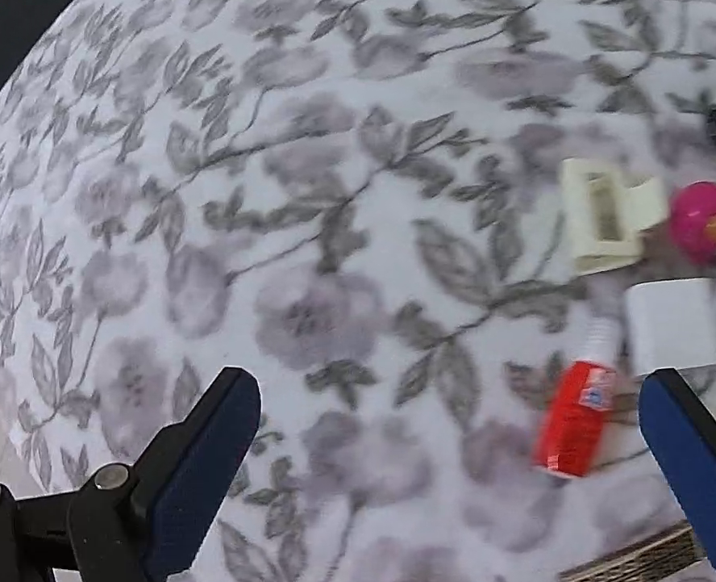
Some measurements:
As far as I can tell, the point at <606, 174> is 21.4 cm from the camera.
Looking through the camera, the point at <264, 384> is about 25.9 cm away.
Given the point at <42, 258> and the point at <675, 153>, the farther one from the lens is the point at <42, 258>.
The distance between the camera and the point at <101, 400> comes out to 28.9 cm.
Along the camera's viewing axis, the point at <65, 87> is 42.0 cm out.
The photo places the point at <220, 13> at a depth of 37.6 cm.
